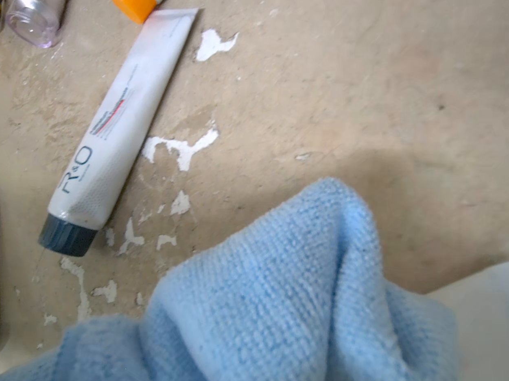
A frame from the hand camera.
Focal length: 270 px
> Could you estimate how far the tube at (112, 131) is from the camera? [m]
0.172 m
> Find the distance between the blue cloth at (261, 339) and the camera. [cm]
6.8 cm
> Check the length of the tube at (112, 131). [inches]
6.6 in
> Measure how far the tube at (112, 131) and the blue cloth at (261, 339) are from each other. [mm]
164 mm
